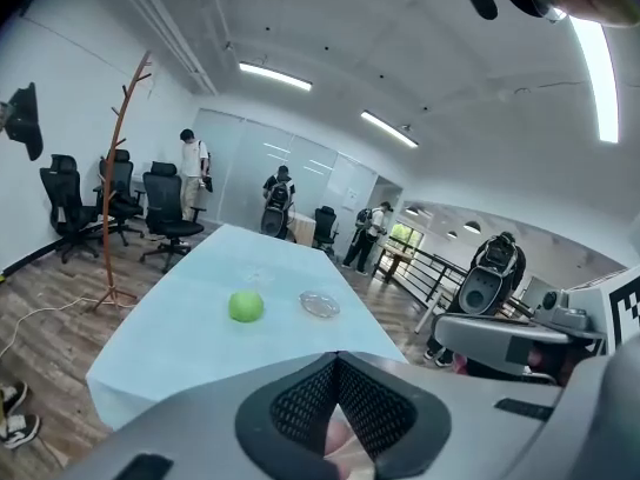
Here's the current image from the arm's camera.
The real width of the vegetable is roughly 9.7 centimeters.
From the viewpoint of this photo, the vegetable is 44.0 centimeters away.
